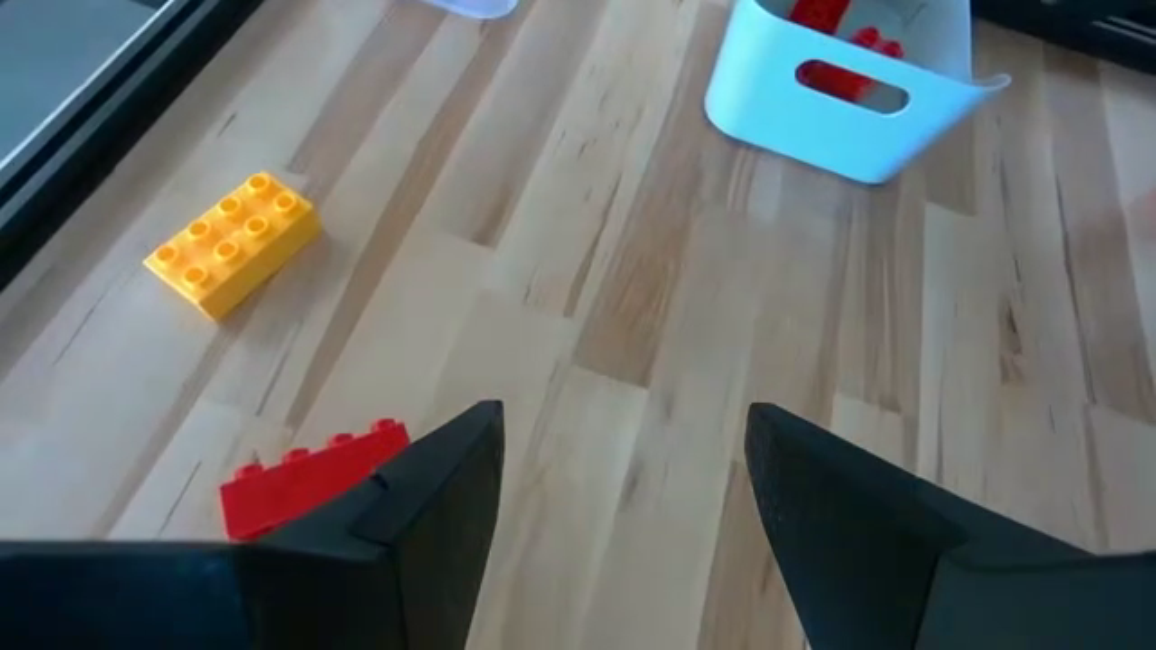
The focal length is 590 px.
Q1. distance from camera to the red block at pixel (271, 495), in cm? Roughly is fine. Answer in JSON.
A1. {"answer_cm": 20}

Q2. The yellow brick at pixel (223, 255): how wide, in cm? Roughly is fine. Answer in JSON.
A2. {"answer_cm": 4}

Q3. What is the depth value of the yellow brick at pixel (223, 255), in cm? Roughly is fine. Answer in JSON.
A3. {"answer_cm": 24}

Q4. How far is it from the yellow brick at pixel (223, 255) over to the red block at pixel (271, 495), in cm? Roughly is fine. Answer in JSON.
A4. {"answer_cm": 11}

